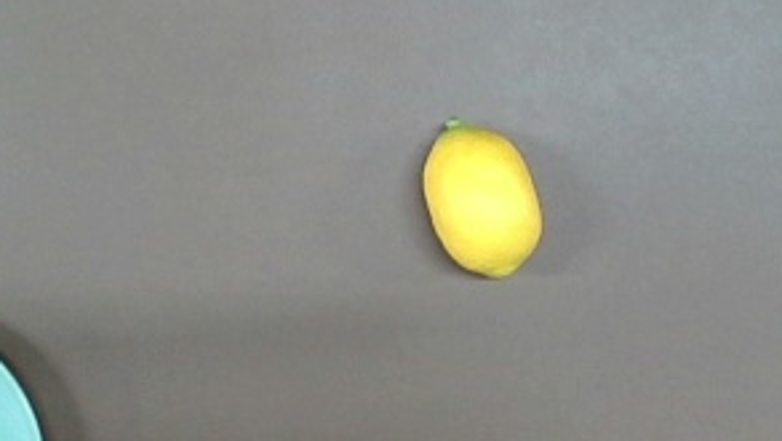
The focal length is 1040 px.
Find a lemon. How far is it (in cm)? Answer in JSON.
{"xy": [481, 199], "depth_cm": 55.7}
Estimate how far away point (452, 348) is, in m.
0.63
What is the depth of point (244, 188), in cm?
61.7
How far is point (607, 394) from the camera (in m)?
0.63
